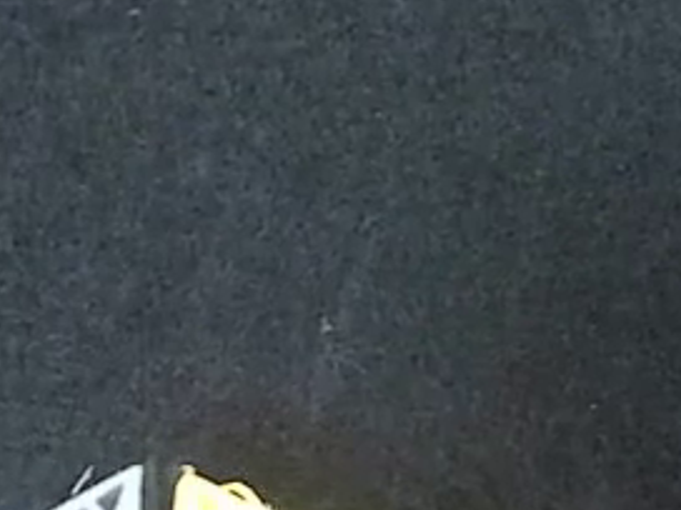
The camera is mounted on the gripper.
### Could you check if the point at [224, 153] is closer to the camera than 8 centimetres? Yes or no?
No.

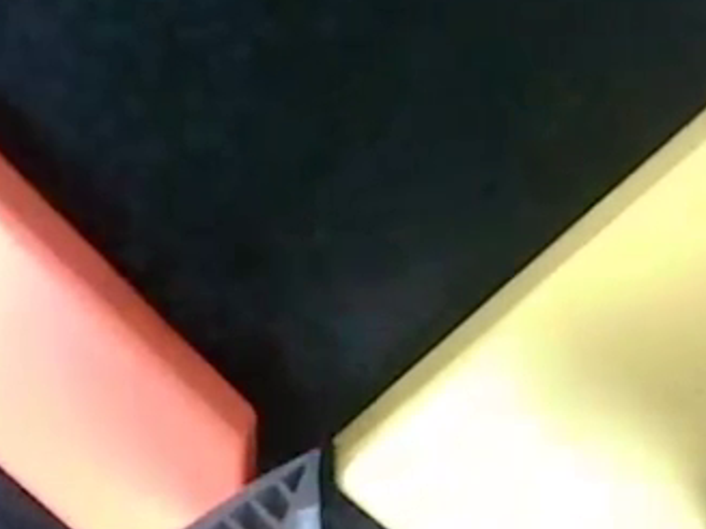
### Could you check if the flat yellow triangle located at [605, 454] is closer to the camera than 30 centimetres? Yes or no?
Yes.

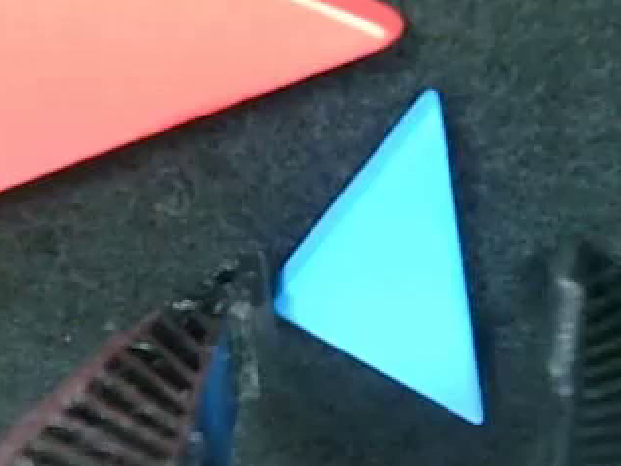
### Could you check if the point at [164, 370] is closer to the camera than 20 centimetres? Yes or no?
Yes.

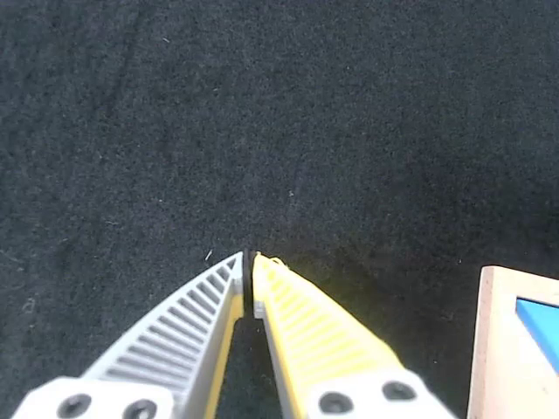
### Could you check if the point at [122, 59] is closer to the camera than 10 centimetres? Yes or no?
No.

